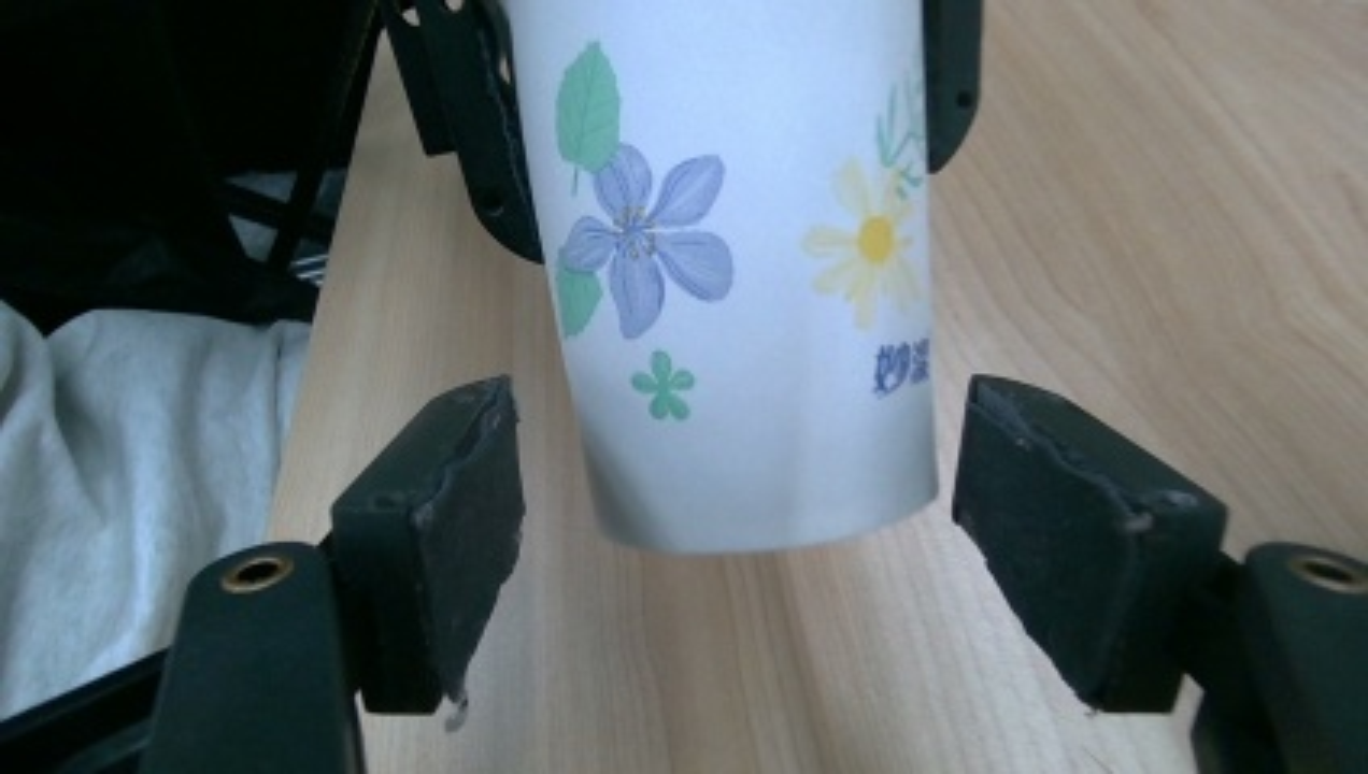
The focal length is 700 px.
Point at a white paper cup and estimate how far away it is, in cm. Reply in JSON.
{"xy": [724, 124], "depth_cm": 8.1}
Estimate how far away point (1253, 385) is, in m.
0.186
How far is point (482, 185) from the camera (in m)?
0.104
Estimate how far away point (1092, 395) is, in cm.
19.3
